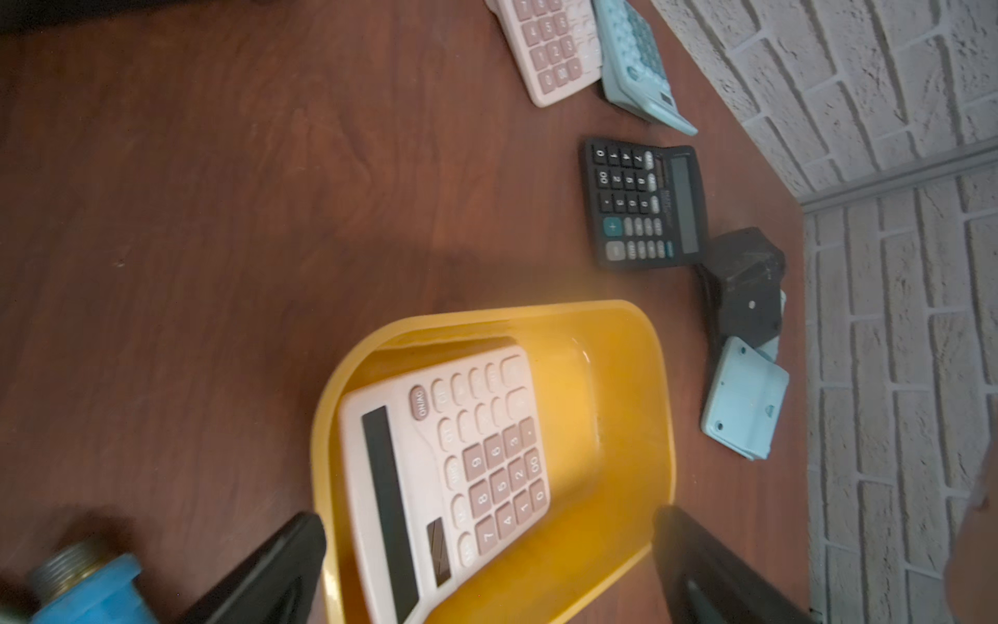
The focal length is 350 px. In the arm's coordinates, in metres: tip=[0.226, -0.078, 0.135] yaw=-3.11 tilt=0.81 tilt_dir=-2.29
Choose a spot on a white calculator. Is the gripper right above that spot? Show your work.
White calculator: pixel (448, 490)
Where the gripper would land: (381, 448)
Gap right in the picture ≈ 0.041 m
Gap up in the picture ≈ -0.029 m
Picture right, in the arm's axes = (cos(yaw), sin(yaw)) = (cos(-3.11), sin(-3.11)) = (-1.000, -0.032)
Picture up, in the arm's axes = (-sin(yaw), cos(yaw)) = (0.032, -1.000)
Move = gap right × picture right + gap up × picture up = 0.041 × (-1.000, -0.032) + (-0.029) × (0.032, -1.000) = (-0.042, 0.028) m
Target = tip + move = (0.226, -0.078) + (-0.042, 0.028) = (0.184, -0.050) m
Distance to move = √((-0.042)² + 0.028²) = 0.050 m
Lined up (within 0.02 m)? 0.050 ≥ 0.02, so no
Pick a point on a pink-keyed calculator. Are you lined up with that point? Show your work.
Pink-keyed calculator: pixel (549, 29)
Where the gripper would land: (381, 448)
Gap right in the picture ≈ 0.138 m
Gap up in the picture ≈ 0.294 m
Picture right, in the arm's axes = (cos(yaw), sin(yaw)) = (cos(-3.11), sin(-3.11)) = (-1.000, -0.032)
Picture up, in the arm's axes = (-sin(yaw), cos(yaw)) = (0.032, -1.000)
Move = gap right × picture right + gap up × picture up = 0.138 × (-1.000, -0.032) + 0.294 × (0.032, -1.000) = (-0.129, -0.298) m
Target = tip + move = (0.226, -0.078) + (-0.129, -0.298) = (0.097, -0.376) m
Distance to move = √((-0.129)² + (-0.298)²) = 0.325 m
Lined up (within 0.02 m)? 0.325 ≥ 0.02, so no
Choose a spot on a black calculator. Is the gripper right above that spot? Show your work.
Black calculator: pixel (646, 209)
Where the gripper would land: (381, 448)
Gap right in the picture ≈ 0.264 m
Gap up in the picture ≈ 0.177 m
Picture right, in the arm's axes = (cos(yaw), sin(yaw)) = (cos(-3.11), sin(-3.11)) = (-1.000, -0.032)
Picture up, in the arm's axes = (-sin(yaw), cos(yaw)) = (0.032, -1.000)
Move = gap right × picture right + gap up × picture up = 0.264 × (-1.000, -0.032) + 0.177 × (0.032, -1.000) = (-0.258, -0.185) m
Target = tip + move = (0.226, -0.078) + (-0.258, -0.185) = (-0.032, -0.263) m
Distance to move = √((-0.258)² + (-0.185)²) = 0.317 m
Lined up (within 0.02 m)? 0.317 ≥ 0.02, so no
